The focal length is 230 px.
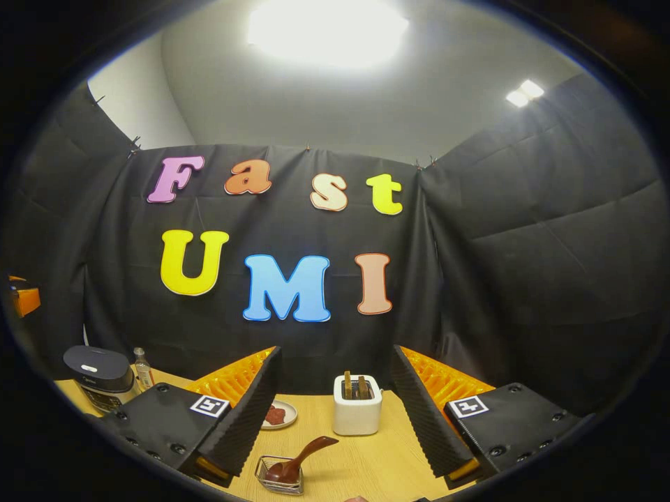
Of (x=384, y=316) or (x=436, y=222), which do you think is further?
(x=436, y=222)

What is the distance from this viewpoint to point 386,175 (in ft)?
4.066

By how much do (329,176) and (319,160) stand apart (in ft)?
0.488

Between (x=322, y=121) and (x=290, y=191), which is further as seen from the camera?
(x=322, y=121)

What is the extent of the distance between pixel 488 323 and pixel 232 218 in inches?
46.80

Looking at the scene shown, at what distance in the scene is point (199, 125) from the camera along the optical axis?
2.219m

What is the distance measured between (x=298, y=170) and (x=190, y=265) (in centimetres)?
75.9

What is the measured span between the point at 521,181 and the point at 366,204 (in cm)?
76.9

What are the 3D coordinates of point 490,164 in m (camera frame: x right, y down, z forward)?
(0.680, -0.440, 0.741)

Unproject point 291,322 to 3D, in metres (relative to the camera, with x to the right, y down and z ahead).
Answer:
(-0.178, 0.328, 0.859)

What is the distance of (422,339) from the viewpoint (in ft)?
2.943

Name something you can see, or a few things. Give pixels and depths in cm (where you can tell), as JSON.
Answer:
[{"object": "small wire basket", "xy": [279, 476]}, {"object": "white toaster", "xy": [356, 415], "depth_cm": 38.5}]

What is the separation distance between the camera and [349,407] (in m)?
0.392

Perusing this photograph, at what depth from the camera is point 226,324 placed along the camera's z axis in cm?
79.6

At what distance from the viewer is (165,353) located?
2.191 feet

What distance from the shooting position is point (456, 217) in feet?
3.080

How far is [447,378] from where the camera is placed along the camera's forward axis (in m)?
0.091

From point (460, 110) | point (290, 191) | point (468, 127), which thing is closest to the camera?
point (290, 191)
